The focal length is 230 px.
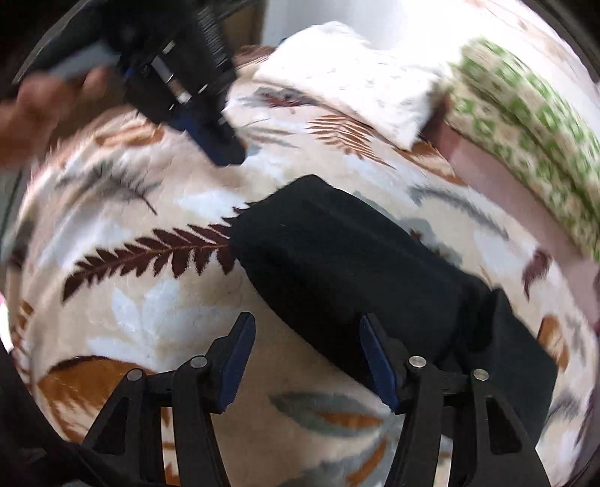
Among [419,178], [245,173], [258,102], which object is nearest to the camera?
[245,173]

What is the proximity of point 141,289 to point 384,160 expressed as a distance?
35.0 cm

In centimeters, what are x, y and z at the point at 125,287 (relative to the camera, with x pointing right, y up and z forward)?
(-13.5, -2.3, 13.2)

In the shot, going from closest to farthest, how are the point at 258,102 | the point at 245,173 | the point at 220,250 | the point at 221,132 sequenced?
1. the point at 221,132
2. the point at 220,250
3. the point at 245,173
4. the point at 258,102

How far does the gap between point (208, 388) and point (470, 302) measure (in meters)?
0.20

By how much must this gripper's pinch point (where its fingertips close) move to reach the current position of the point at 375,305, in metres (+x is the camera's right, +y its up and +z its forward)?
(0.044, 0.005, 0.013)

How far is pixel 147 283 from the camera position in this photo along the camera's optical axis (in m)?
0.14

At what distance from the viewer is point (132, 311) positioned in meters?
0.13

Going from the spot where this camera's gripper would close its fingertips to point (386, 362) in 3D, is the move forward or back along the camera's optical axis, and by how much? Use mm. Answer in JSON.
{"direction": "back", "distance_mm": 53}

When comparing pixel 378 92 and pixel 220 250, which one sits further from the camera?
pixel 378 92

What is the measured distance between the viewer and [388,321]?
13.8cm

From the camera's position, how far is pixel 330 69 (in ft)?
1.08

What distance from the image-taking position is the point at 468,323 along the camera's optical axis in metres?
0.15

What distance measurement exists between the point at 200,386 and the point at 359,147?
0.36 metres

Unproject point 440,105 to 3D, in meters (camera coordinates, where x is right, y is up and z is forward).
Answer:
(0.282, 0.321, 0.346)

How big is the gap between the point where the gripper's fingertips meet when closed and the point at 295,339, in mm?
26

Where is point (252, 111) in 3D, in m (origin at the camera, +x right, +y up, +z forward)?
(-0.098, 0.265, 0.350)

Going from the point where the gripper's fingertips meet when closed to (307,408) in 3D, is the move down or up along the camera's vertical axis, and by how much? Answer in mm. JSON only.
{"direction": "down", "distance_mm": 57}

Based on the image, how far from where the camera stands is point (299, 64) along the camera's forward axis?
1.146 ft

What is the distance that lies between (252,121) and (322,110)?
0.479 feet

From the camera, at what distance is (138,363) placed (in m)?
0.11

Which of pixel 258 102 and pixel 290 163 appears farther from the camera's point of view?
pixel 258 102

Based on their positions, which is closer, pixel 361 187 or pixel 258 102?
pixel 361 187

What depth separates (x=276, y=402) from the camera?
0.12 metres

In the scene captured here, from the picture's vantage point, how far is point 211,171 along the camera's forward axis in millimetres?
223

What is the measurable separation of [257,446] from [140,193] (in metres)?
0.24

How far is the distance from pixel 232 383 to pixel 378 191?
0.26 m
